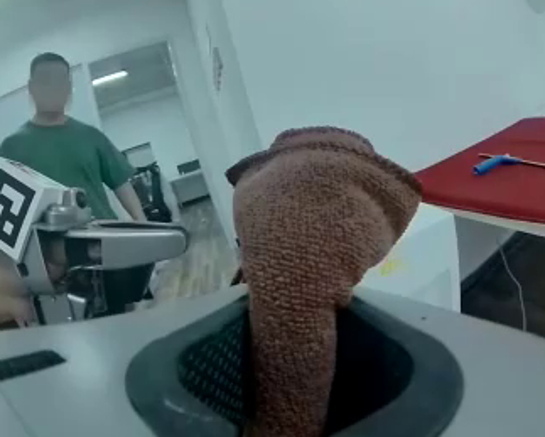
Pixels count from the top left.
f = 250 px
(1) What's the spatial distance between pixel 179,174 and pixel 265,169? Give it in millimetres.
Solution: Roughly 5677 millimetres.
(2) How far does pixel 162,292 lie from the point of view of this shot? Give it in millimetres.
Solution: Roughly 2236 millimetres.
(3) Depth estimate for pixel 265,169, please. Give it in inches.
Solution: Roughly 3.7 inches.
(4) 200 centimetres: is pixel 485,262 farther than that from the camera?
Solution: Nope.
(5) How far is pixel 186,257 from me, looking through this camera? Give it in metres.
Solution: Roughly 2.882 metres.
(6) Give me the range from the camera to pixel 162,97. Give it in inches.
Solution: Roughly 192.0 inches.
